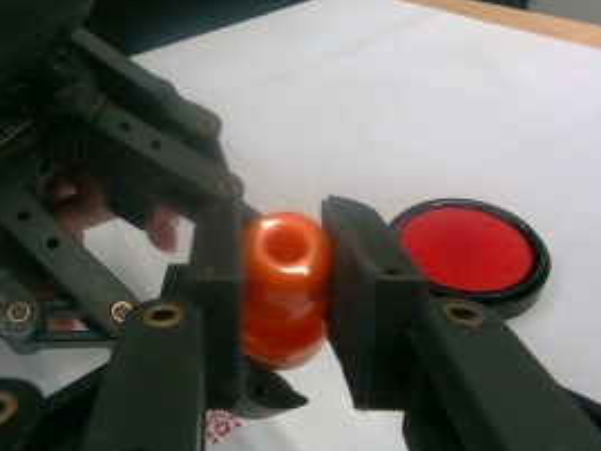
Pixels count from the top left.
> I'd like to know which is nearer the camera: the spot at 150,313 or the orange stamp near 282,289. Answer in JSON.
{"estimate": "spot at 150,313"}
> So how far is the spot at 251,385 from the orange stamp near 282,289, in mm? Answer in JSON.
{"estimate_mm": 29}
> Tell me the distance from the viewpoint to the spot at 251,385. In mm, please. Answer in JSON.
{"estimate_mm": 107}
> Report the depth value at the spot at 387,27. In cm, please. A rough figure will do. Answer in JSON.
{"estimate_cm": 48}
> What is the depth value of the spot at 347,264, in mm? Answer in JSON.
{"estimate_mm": 86}
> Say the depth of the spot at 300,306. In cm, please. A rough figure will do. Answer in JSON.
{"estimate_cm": 9}
